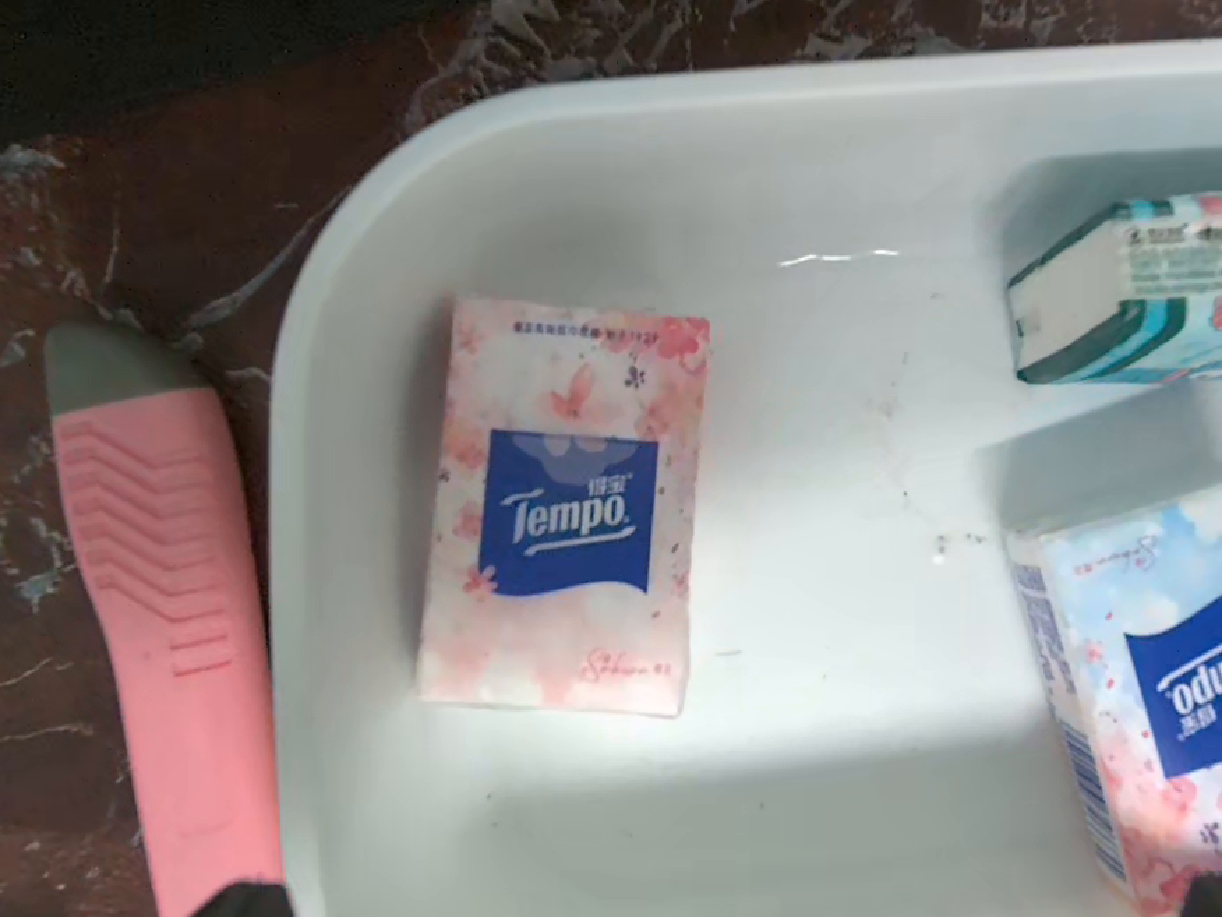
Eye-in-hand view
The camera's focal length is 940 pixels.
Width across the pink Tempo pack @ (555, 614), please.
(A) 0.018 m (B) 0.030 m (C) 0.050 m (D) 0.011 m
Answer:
(C)
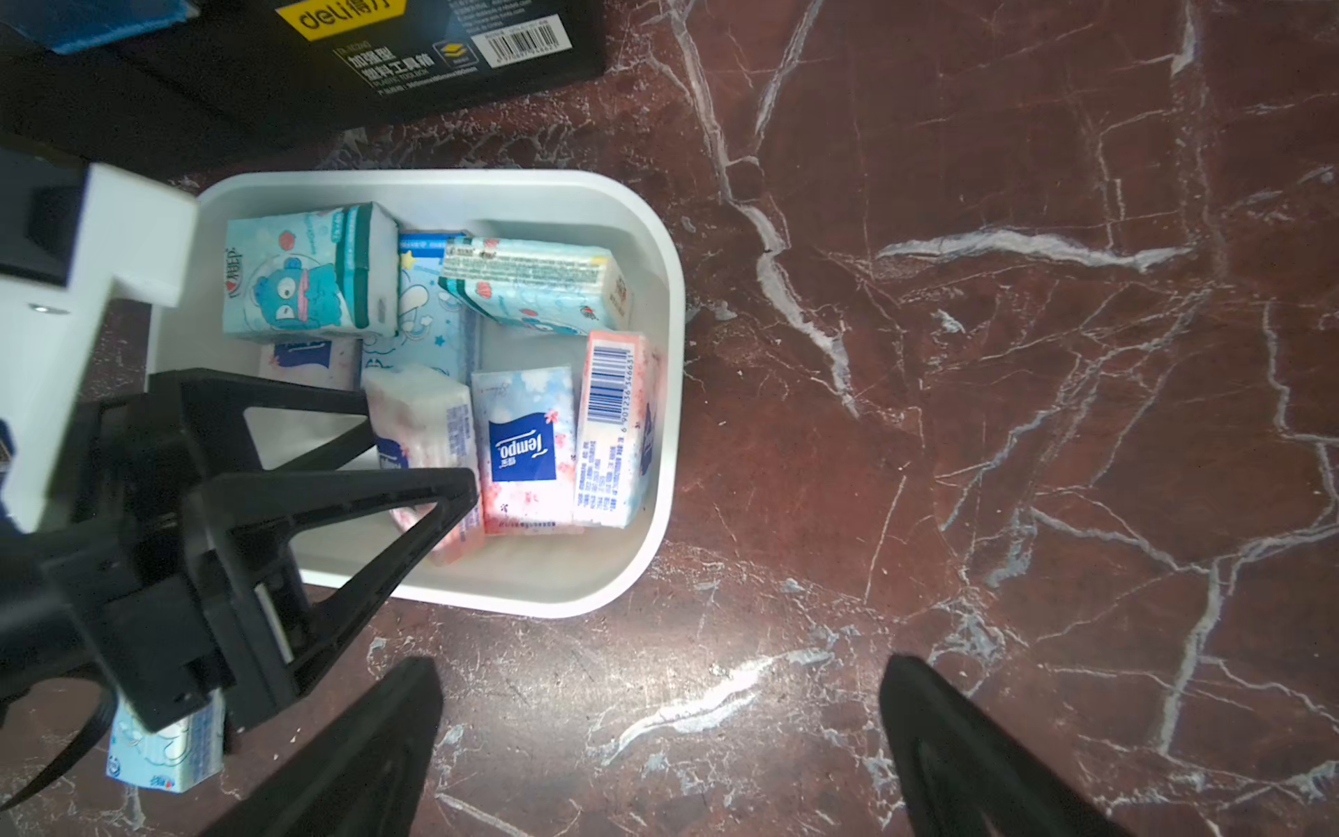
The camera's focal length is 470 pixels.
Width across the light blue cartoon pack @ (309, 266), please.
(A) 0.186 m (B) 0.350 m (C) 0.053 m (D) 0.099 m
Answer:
(C)
